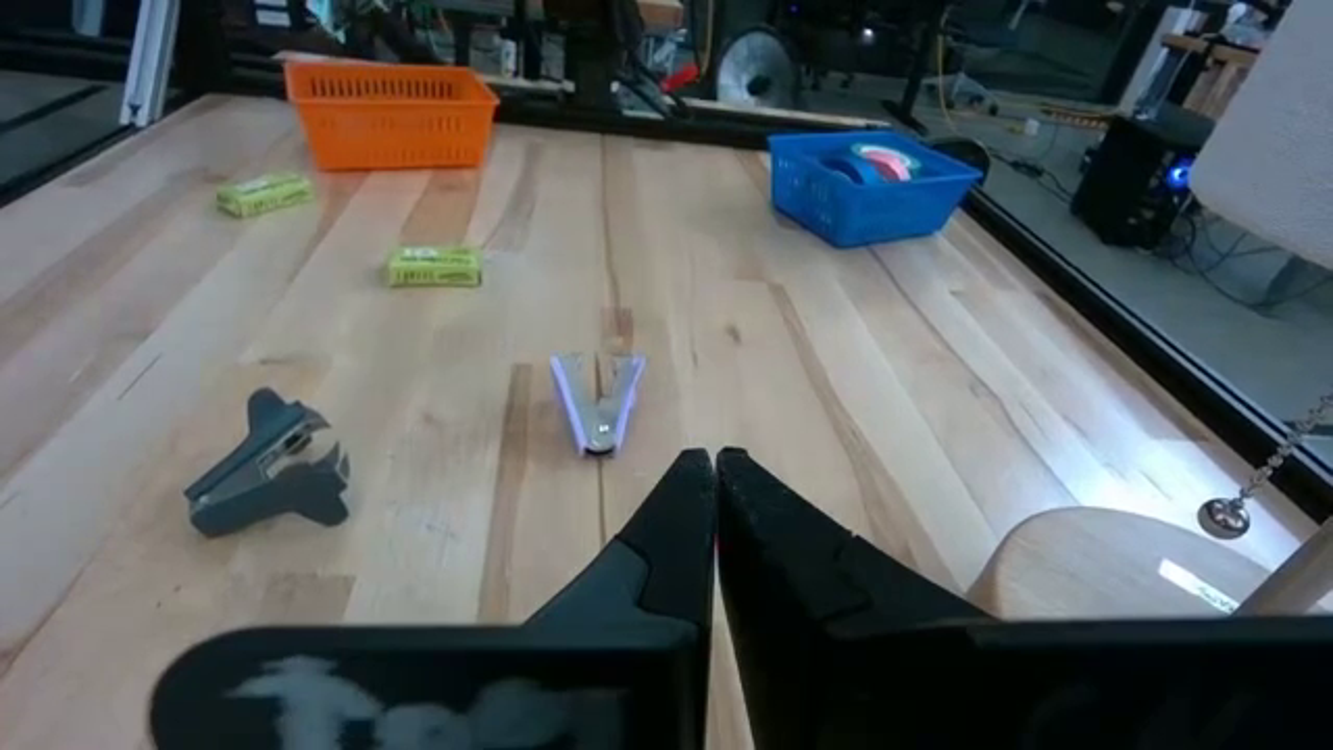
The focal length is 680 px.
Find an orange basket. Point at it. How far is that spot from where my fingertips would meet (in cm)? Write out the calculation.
Where the fingertips would meet: at (726, 488), depth ≈ 10.9 cm
Orange basket: at (390, 115), depth ≈ 51.3 cm
Ahead = object depth − fingertip depth = 51.3 − 10.9 = 40.4 cm
Right of the fingertips ≈ -21.6 cm
Down from the fingertips ≈ -21.4 cm
Straight-line distance = √(ahead² + right² + down²) = √(40.4² + (-21.6)² + (-21.4)²) = 50.6 cm
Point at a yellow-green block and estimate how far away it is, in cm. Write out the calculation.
Pixel: (423, 267)
Edge pixels: (386, 266), (480, 266)
Apparent span = 480 − 386 = 94 px
Actual span ≈ 5.3 cm
Depth = focal length × actual span ÷ apparent span = 680 × 5.3 ÷ 94 = 38.3 cm
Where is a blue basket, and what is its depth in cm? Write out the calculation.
Pixel: (877, 211)
Edge pixels: (771, 193), (971, 183)
Apparent span = √((971 − 771)² + (193 − 183)²) = 200 px
Actual span ≈ 15.8 cm
Depth = focal length × actual span ÷ apparent span = 680 × 15.8 ÷ 200 = 53.7 cm
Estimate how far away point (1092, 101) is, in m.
3.65
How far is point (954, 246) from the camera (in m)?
0.56
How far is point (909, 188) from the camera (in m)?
0.51
